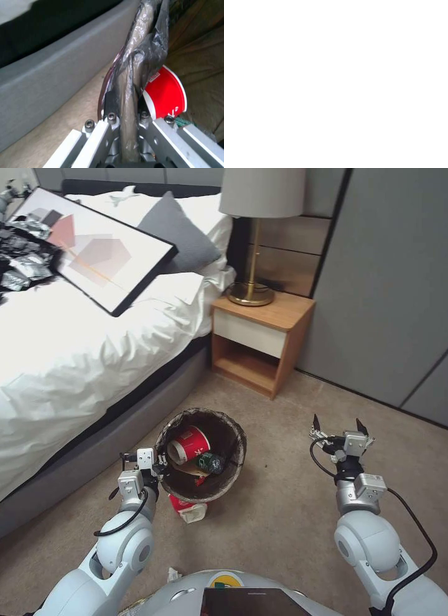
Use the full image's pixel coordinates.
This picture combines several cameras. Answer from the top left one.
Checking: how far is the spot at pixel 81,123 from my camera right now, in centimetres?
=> Its depth is about 39 cm.
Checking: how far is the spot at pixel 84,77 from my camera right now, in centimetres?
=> Its depth is about 47 cm.
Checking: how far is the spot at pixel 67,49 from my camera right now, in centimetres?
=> Its depth is about 36 cm.
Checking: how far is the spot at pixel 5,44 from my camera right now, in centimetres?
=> Its depth is about 27 cm.
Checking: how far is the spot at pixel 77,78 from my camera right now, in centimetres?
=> Its depth is about 44 cm.
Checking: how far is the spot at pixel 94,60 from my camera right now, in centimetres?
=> Its depth is about 49 cm.
